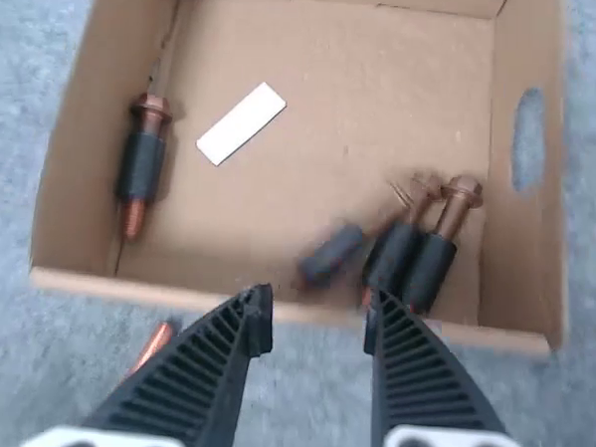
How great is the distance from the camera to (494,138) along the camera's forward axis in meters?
0.230

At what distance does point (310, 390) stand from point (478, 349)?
0.271 ft

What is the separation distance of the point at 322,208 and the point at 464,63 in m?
0.114

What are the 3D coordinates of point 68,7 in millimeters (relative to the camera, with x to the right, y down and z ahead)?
(-138, -129, 273)

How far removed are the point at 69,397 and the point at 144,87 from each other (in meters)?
0.160

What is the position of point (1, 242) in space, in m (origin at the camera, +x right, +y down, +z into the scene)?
(-0.154, 0.010, 0.238)

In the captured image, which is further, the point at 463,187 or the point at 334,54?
the point at 334,54

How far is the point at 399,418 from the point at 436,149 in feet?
0.589

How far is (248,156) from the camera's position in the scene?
0.788 feet

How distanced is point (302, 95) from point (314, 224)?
73 millimetres

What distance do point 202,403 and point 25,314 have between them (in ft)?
0.603

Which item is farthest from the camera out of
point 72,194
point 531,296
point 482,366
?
point 482,366

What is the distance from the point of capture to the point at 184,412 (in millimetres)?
86

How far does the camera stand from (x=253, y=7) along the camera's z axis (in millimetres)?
262

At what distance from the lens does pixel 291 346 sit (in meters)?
0.219

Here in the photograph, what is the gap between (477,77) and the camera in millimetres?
245

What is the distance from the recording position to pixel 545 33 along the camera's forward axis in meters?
0.192

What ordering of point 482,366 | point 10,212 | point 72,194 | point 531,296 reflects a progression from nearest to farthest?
point 531,296
point 72,194
point 482,366
point 10,212

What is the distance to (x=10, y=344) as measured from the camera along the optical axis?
0.739ft

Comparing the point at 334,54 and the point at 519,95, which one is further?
the point at 334,54

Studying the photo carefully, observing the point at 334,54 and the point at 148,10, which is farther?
the point at 334,54

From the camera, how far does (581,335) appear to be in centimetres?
21.4

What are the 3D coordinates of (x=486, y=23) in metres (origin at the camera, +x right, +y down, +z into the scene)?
(0.106, -0.113, 0.252)
